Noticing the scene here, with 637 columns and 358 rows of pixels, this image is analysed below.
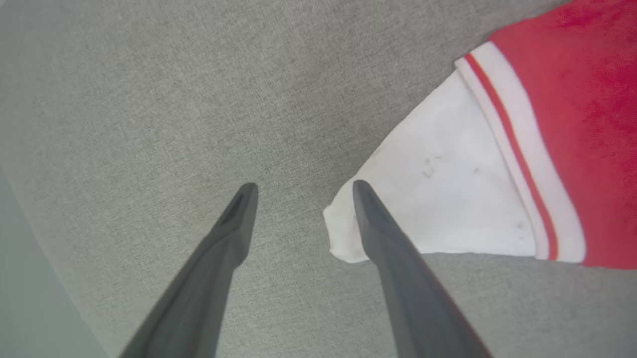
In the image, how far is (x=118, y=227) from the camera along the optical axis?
0.607 feet

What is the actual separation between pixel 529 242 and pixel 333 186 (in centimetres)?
11.6

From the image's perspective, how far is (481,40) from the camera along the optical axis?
0.396 feet

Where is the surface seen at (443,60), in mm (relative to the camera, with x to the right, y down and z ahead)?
(66, -58, 125)

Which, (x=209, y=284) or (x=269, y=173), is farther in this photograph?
(x=269, y=173)

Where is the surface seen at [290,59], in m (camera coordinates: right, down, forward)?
(-0.016, -0.064, 0.140)

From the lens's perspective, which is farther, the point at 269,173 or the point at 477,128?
the point at 269,173

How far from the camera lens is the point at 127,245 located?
187mm

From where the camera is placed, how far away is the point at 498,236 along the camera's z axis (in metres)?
0.14

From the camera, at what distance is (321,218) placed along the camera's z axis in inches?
5.97

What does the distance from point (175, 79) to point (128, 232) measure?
4.86 inches

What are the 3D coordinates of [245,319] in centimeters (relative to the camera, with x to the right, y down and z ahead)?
(-5.4, 11.1, 17.8)

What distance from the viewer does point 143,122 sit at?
165 mm

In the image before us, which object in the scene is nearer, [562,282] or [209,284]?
[209,284]

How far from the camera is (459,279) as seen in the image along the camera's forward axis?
0.15m

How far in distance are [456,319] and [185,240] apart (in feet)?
0.58

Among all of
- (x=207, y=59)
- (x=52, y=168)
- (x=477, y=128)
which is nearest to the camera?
(x=477, y=128)

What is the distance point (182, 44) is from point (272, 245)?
0.466 ft

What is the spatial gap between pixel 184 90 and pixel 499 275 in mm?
226

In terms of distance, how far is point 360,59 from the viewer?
0.435 ft

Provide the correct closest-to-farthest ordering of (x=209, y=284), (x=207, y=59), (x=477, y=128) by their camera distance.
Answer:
(x=209, y=284)
(x=477, y=128)
(x=207, y=59)

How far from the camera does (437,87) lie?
0.13m

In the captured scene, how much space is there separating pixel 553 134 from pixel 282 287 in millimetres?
180
